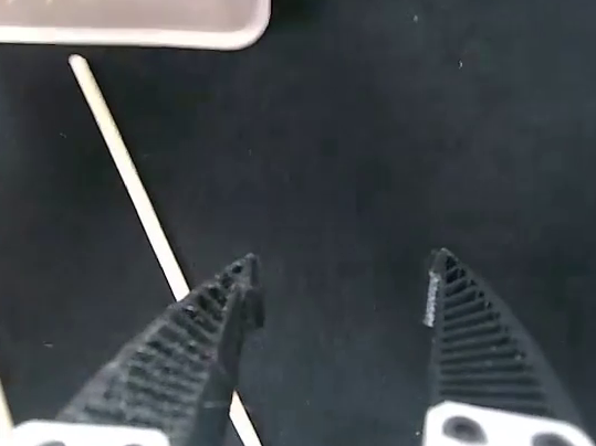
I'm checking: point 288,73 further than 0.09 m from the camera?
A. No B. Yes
B

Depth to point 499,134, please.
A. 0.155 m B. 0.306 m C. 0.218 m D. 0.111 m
C

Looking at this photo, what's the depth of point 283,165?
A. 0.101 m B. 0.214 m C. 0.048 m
B

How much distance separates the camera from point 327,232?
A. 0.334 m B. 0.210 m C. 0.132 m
B

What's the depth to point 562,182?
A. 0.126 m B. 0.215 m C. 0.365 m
B

